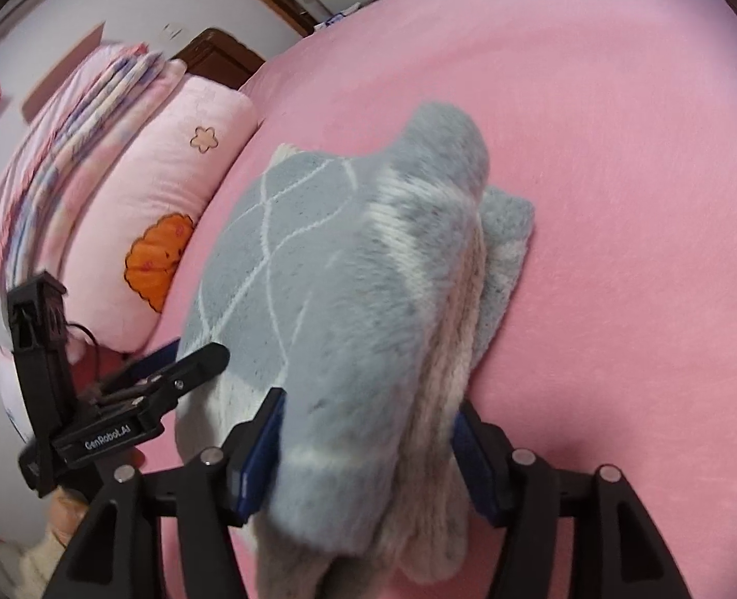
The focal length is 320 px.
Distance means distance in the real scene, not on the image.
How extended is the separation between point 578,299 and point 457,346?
54 mm

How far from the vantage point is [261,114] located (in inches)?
28.37

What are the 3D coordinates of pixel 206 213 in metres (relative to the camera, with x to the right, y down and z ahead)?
(-0.306, -0.165, 0.530)

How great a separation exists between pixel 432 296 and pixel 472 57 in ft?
0.931

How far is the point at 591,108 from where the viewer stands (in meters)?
0.126

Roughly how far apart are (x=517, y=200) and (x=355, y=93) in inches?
12.49

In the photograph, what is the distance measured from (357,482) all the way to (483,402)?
65 mm

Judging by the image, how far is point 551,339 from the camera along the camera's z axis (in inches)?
4.14

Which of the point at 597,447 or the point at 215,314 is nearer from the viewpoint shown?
the point at 597,447

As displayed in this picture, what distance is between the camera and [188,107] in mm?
467

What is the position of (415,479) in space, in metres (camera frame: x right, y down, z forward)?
(0.015, 0.055, 0.085)

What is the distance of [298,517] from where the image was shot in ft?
0.213

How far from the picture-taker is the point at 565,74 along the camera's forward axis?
148mm

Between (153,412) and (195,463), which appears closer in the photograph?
(195,463)

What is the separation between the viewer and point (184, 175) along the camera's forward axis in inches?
18.75

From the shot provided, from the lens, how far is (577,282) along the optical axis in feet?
0.348

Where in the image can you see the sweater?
(314,266)

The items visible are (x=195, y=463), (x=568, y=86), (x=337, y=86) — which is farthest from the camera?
(x=337, y=86)
